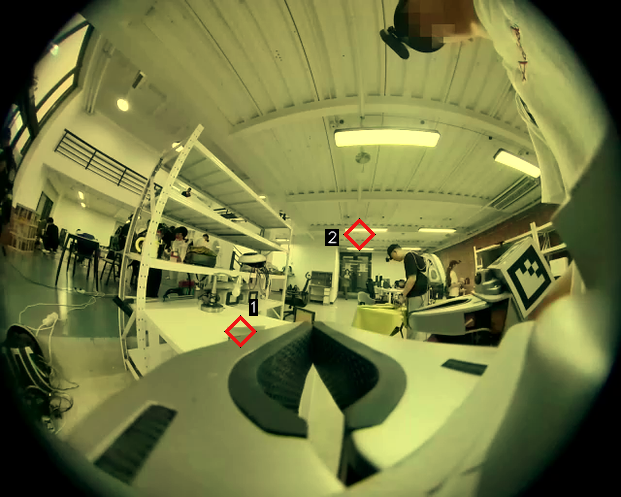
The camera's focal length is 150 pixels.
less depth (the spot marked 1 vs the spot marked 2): spot marked 1
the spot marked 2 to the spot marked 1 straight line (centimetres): 487
